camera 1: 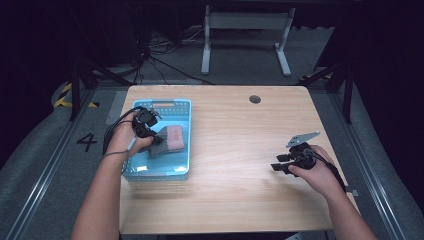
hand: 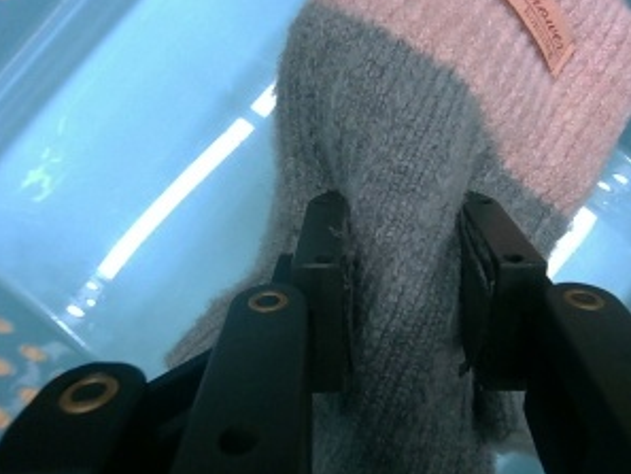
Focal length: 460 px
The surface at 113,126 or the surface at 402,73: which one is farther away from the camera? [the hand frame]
The surface at 113,126
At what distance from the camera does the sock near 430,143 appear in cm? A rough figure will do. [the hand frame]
10 centimeters
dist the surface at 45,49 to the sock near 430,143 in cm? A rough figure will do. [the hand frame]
16 centimeters
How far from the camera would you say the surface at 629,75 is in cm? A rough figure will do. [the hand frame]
11 centimeters
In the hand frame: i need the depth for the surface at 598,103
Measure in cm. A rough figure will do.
11 centimeters
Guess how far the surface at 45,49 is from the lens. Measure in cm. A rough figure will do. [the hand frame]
19 centimeters
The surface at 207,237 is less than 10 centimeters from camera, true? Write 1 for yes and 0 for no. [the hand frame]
0
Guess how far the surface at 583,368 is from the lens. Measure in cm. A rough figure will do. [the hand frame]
6 centimeters
